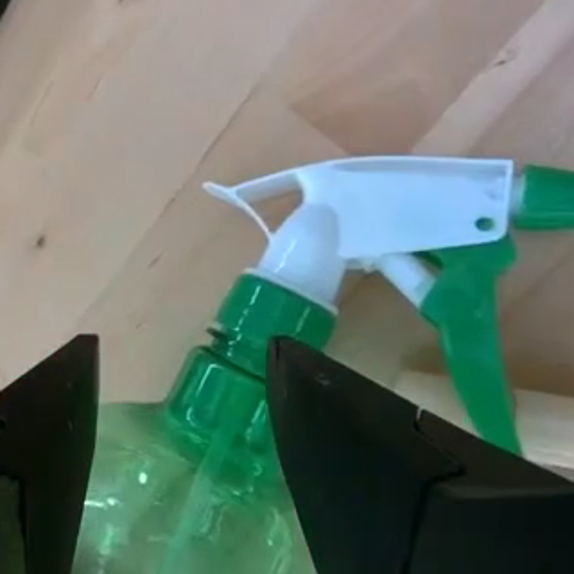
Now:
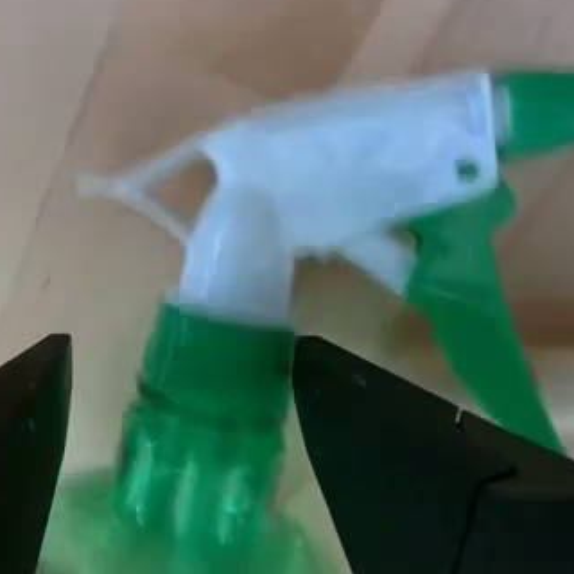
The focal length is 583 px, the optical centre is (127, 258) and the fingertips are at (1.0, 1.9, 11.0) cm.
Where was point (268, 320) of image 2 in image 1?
[318, 301]
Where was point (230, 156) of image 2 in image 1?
[315, 183]
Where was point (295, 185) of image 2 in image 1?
[357, 211]
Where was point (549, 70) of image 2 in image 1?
[558, 168]
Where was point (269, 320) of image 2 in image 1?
[320, 302]
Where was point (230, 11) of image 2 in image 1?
[340, 88]
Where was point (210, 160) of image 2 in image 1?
[301, 184]
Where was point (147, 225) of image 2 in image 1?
[245, 228]
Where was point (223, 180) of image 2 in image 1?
[307, 198]
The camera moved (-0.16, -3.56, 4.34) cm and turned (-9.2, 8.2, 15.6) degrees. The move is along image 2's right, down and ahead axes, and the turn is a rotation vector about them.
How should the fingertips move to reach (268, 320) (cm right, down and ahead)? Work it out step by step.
Same point in image 1: (318, 301)
Lens distortion: small
Corrected for the turn = (318, 301) rotated by (9.2, -8.2, -15.6) degrees = (223, 168)
Shift in y = 168 - 320 = -152 px
Pixels from centre = 168 - 258 = -90 px
Depth = (focal length × move down - pixels from centre × move ahead) / shift = (583 × (-3.56) - (-90) × 4.34) / (-152) = (-2075.48 - (-390.6)) / (-152) = -1684.88 / (-152) = 11.1 cm
Right of the camera = (x - centre x) × depth / focal length = (268 - 127) × 11.1 / 583 = 2.7 cm
Down from the camera = (y - centre y) × depth / focal length = (320 - 258) × 11.1 / 583 = 1.2 cm
From the fingertips = (right, down, depth) - fingertips = (2.7, 1.2, 11.1) - (1.0, 1.9, 11.0) = (1.7, -0.7, 0.1) cm
Is that point where the fingertips would close? yes
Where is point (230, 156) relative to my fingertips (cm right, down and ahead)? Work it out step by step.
Same point in image 1: (315, 183)
Lens distortion: small
Corrected for the turn = (315, 183) rotated by (9.2, -8.2, -15.6) degrees = (193, 52)
Shift in y = 52 - 156 = -104 px
Pixels from centre = 52 - 258 = -206 px
Depth = (focal length × move down - pixels from centre × move ahead) / shift = (583 × (-3.56) - (-206) × 4.34) / (-104) = (-2075.48 - (-894.04)) / (-104) = -1181.44 / (-104) = 11.4 cm
Right of the camera = (x - centre x) × depth / focal length = (230 - 127) × 11.4 / 583 = 2.0 cm
Down from the camera = (y - centre y) × depth / focal length = (156 - 258) × 11.4 / 583 = -2.0 cm
From the fingertips = (right, down, depth) - fingertips = (2.0, -2.0, 11.4) - (1.0, 1.9, 11.0) = (1.0, -3.9, 0.4) cm
Is that point where the fingertips would close? no
